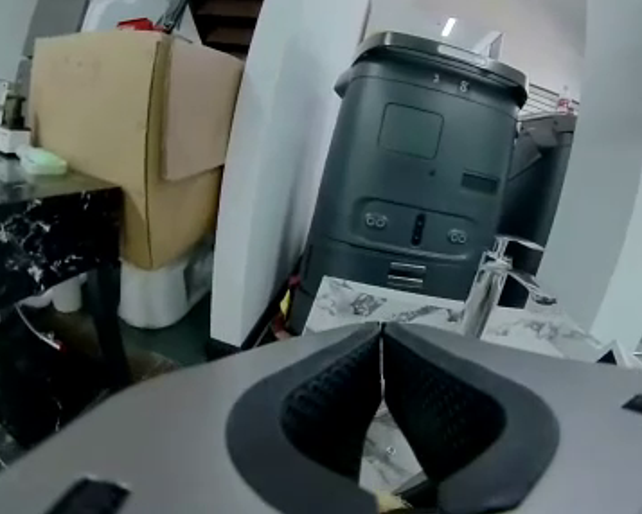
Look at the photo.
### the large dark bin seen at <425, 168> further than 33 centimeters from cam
yes

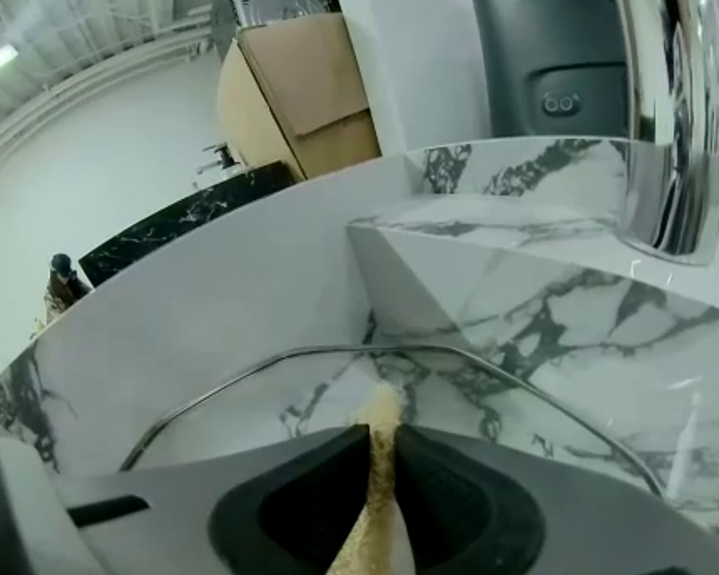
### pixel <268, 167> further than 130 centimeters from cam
no

